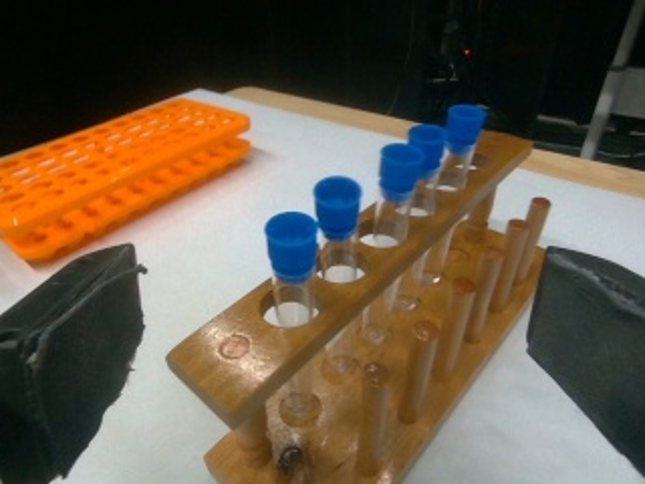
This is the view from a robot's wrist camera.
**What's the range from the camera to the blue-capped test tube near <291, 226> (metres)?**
0.138 m

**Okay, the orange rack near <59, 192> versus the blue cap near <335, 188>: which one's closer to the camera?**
The blue cap

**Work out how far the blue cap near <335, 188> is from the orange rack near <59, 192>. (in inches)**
10.7 in

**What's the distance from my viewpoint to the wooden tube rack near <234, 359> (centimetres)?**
14.4 cm

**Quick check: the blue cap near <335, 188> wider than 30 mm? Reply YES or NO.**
NO

